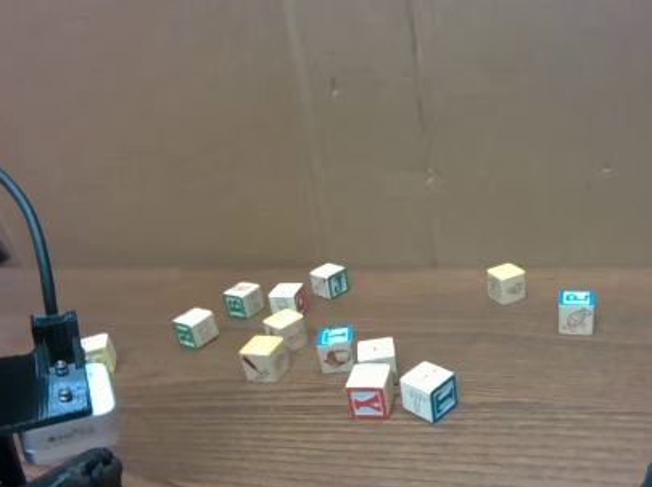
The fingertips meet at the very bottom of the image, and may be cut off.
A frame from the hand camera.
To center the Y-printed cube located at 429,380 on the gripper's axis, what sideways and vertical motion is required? 2.4 centimetres to the right; 15.2 centimetres down
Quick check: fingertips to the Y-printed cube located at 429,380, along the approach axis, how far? 25.2 centimetres
